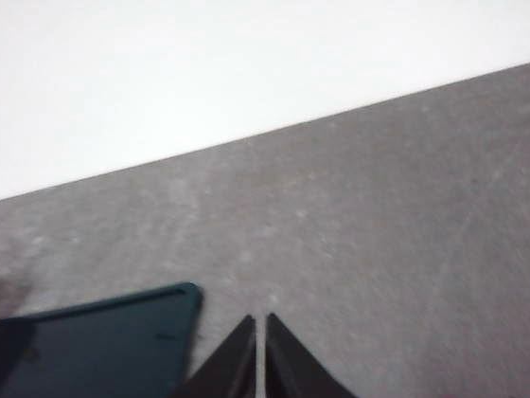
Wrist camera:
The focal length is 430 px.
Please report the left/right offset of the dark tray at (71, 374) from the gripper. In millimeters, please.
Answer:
I'd say 169 mm to the left.
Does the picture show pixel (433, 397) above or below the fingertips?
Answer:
In the picture, pixel (433, 397) is below the fingertips.
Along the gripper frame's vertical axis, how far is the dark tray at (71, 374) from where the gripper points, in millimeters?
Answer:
193 mm down in the wrist view.
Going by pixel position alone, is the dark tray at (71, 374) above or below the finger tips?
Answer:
In the 2D image, the dark tray at (71, 374) is below the finger tips.
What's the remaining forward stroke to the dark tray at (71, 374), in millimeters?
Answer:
Close to 208 mm.
